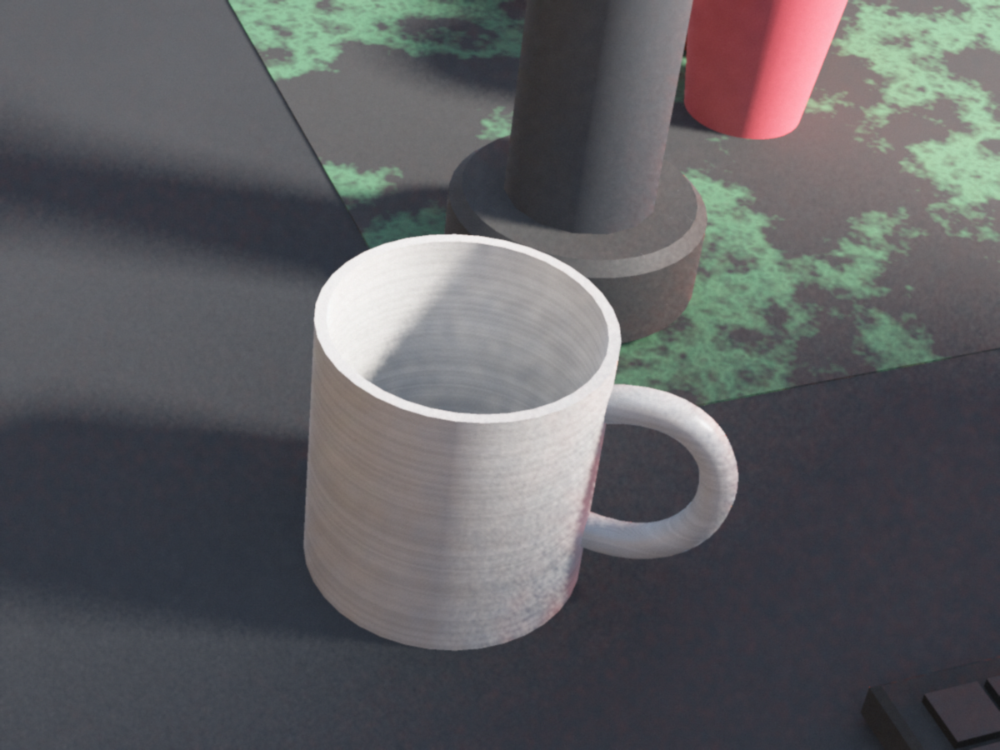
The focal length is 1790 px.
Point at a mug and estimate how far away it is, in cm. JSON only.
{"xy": [476, 487], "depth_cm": 43.8}
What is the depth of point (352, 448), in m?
0.443
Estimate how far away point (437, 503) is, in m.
0.441
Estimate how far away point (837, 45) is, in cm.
76.3
